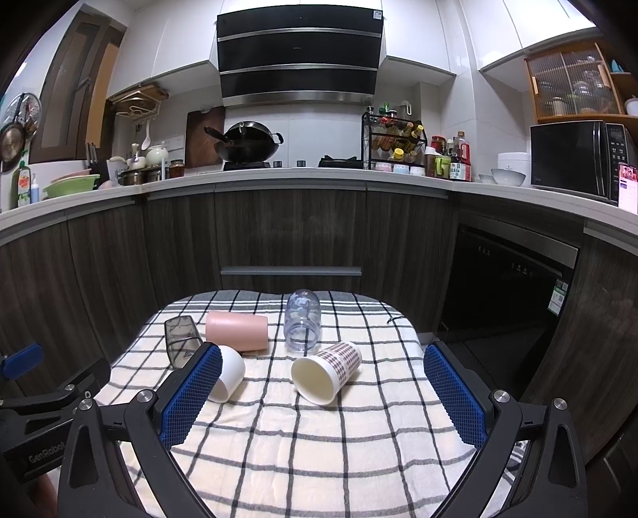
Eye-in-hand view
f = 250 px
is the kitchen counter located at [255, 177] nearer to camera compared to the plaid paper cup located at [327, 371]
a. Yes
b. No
b.
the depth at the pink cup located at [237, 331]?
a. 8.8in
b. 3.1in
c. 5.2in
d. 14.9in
d.
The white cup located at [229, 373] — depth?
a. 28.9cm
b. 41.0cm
a.
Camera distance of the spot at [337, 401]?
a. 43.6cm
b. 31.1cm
b.
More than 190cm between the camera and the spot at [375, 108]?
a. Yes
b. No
b.
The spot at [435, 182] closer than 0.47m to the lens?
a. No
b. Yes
a.
